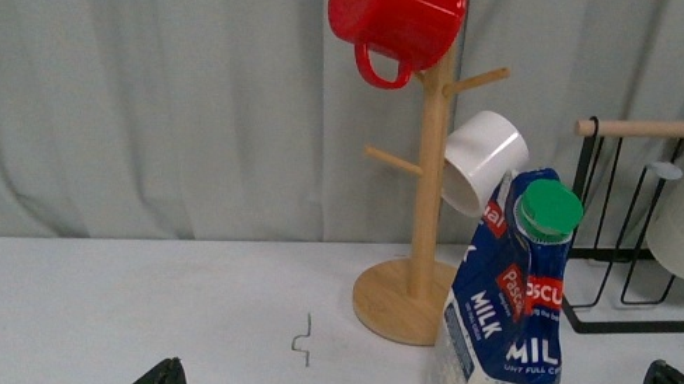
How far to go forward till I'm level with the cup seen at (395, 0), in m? 0.302
